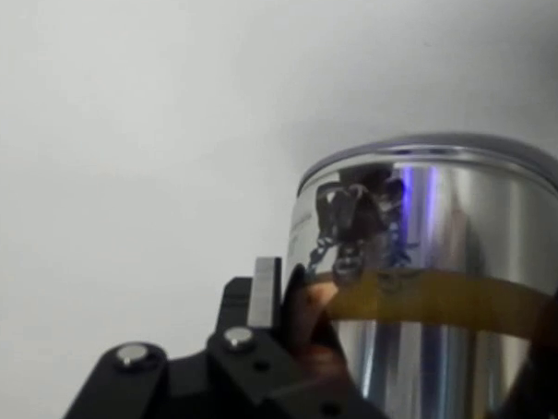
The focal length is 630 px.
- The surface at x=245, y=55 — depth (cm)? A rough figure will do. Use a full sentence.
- Measured from the camera, the surface at x=245, y=55 is 16cm away.
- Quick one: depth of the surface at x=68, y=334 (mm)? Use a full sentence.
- Along the camera's viewing axis, the surface at x=68, y=334 is 355mm out.
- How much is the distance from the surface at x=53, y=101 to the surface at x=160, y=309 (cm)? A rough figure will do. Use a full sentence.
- The distance separating the surface at x=53, y=101 and the surface at x=160, y=309 is roughly 13cm.
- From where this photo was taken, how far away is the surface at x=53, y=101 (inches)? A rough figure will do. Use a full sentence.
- Relative to the camera, the surface at x=53, y=101 sits at a depth of 7in.
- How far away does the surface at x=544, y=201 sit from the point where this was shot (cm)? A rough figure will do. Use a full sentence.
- The estimated depth of the surface at x=544, y=201 from the camera is 15cm.
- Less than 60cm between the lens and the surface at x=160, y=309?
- yes
